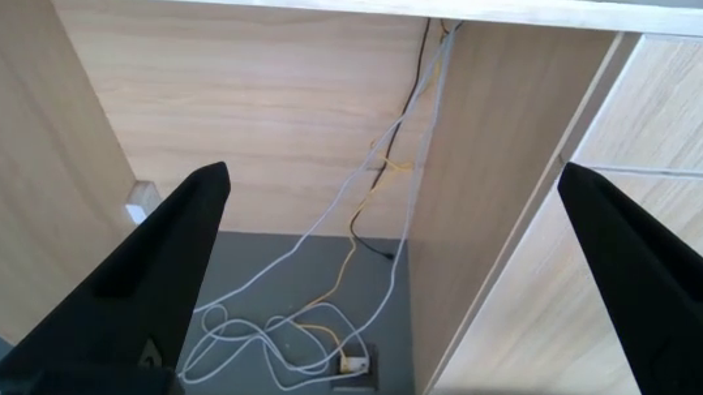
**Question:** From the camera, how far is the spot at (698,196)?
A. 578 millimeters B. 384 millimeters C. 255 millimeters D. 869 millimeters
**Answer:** B. 384 millimeters

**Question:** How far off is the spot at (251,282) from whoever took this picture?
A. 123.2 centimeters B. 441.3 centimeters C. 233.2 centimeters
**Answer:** A. 123.2 centimeters

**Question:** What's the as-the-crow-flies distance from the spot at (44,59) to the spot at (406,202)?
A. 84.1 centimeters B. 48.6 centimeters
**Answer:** A. 84.1 centimeters

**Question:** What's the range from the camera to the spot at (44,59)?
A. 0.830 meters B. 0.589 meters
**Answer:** A. 0.830 meters

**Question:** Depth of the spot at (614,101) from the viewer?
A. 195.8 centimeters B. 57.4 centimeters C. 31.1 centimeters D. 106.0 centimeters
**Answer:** C. 31.1 centimeters

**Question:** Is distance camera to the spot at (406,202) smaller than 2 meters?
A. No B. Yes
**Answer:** B. Yes

